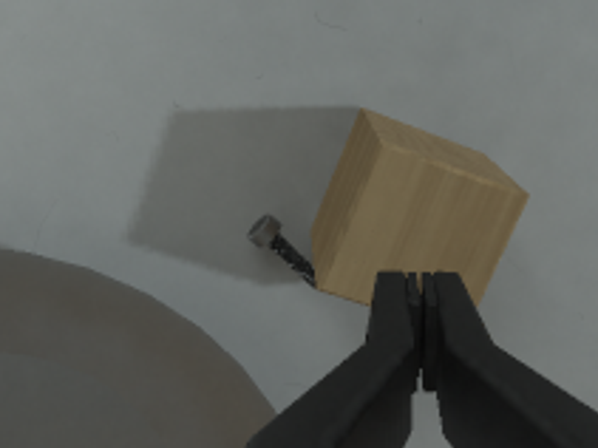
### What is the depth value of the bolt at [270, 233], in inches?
9.1 inches

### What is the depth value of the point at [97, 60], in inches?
8.6 inches

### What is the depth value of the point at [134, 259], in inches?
9.7 inches

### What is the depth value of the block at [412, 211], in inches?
7.4 inches

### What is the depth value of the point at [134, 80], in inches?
8.7 inches

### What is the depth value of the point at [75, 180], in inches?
9.2 inches

